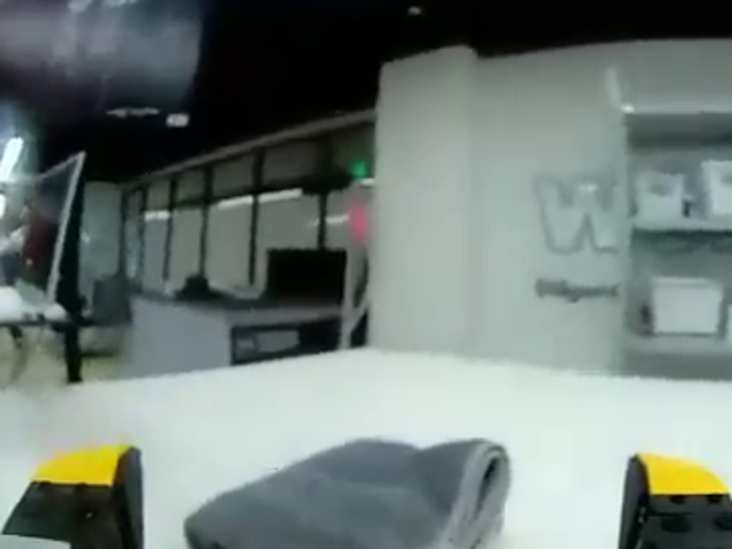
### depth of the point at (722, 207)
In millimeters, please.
Its depth is about 1391 mm.

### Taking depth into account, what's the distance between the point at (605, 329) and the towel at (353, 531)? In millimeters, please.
About 2487 mm.

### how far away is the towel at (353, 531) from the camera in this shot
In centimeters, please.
That's 23.1 cm.

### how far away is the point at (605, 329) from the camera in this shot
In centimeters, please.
It's 226.3 cm away.

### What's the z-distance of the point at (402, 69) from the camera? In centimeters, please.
It's 284.9 cm away.

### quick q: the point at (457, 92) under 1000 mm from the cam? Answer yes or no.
no

